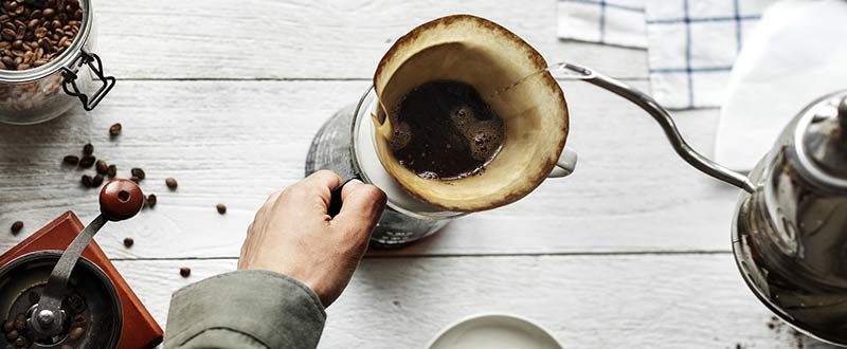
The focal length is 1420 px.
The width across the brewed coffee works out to 2.8 in.
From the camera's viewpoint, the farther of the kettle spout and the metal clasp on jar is the metal clasp on jar.
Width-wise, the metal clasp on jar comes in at 1.5 in.
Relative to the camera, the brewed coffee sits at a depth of 36.4 in.
